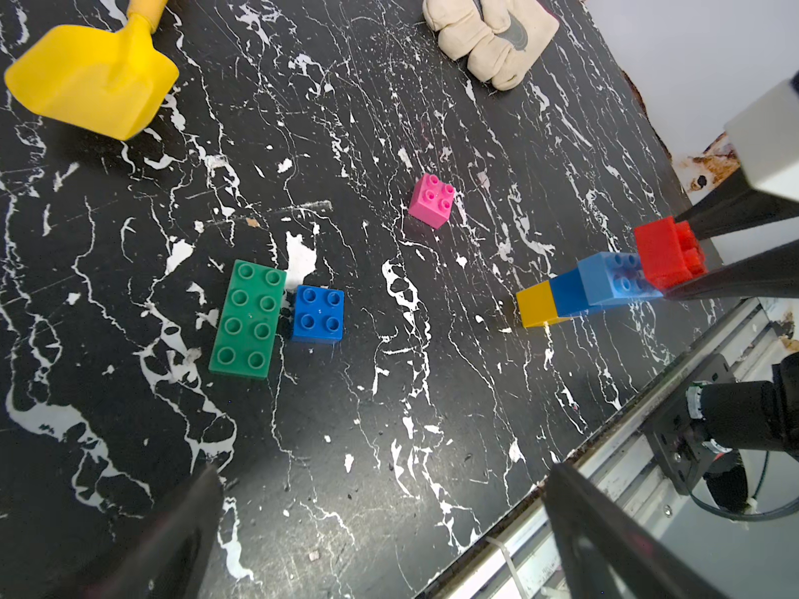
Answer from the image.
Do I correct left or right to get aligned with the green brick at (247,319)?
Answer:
left
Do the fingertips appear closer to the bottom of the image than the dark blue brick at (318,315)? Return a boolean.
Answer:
true
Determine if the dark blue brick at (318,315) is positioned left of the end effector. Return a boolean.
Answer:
true
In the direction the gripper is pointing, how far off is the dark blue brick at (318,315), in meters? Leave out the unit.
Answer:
0.123
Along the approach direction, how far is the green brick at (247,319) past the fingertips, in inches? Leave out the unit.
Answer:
4.2
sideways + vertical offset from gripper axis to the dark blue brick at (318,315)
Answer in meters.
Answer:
left by 0.043, then down by 0.021
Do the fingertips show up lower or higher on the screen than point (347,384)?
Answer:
lower
